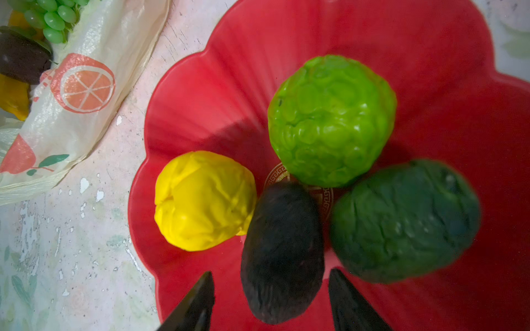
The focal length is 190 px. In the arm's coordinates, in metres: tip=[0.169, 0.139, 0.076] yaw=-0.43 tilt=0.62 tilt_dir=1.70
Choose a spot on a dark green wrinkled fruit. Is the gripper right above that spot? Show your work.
Dark green wrinkled fruit: pixel (424, 211)
Spot straight below the gripper: (295, 237)
Gap right in the image ~ 0.068 m
Gap up in the image ~ 0.034 m
Image right, in the arm's axes = (cos(yaw), sin(yaw)) = (cos(-0.43), sin(-0.43)) = (0.909, -0.417)
Image up, in the arm's axes = (-sin(yaw), cos(yaw)) = (0.417, 0.909)
Move = gap right * image right + gap up * image up = 0.068 * (0.909, -0.417) + 0.034 * (0.417, 0.909) = (0.076, 0.003) m
Target = tip + move = (0.169, 0.139) + (0.076, 0.003) = (0.245, 0.142) m
Length of the move = sqrt(0.076**2 + 0.003**2) = 0.076 m
Lined up (within 0.02 m)? 0.076 >= 0.02, so no
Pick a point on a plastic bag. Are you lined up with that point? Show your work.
Plastic bag: pixel (80, 93)
Spot straight below the gripper: (295, 237)
Gap right in the image ~ -0.207 m
Gap up in the image ~ 0.126 m
Image right, in the arm's axes = (cos(yaw), sin(yaw)) = (cos(-0.43), sin(-0.43)) = (0.909, -0.417)
Image up, in the arm's axes = (-sin(yaw), cos(yaw)) = (0.417, 0.909)
Move = gap right * image right + gap up * image up = -0.207 * (0.909, -0.417) + 0.126 * (0.417, 0.909) = (-0.136, 0.201) m
Target = tip + move = (0.169, 0.139) + (-0.136, 0.201) = (0.033, 0.340) m
Length of the move = sqrt((-0.136)**2 + 0.201**2) = 0.243 m
Lined up (within 0.02 m)? 0.243 >= 0.02, so no
